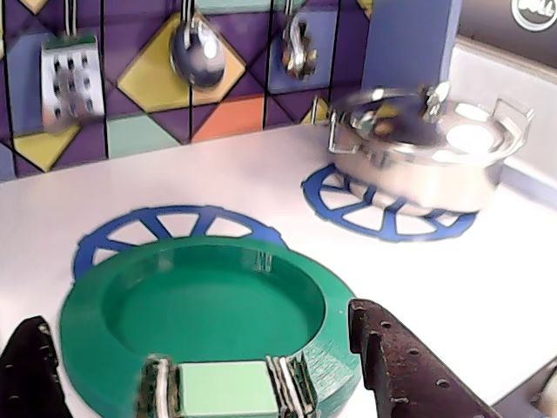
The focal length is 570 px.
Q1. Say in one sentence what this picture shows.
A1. A robot gripper's dark fingers are near a green round dish on a white toy kitchen counter, with a shiny metal pot and hanging utensils behind it.

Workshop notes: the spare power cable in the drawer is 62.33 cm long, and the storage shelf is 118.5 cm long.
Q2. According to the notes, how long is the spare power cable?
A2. 62.33 cm

Q3. What is the distance between the camera and the steel pot at (418, 148), in cm? Format: JSON
A3. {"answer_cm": 29.9}

Q4. depth of the white counter at (261, 187)
Give it in cm. Format: JSON
A4. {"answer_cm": 34.4}

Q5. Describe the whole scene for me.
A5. A white toy kitchen surface has two blue burner shapes, with a green round dish by one and a lidded metal pot on the other. Behind them, metal utensils hang in front of a colourful geometric tile pattern. Dark gripper fingers reach in from the bottom of the view.

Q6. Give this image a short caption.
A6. Gripper over a toy kitchen stovetop

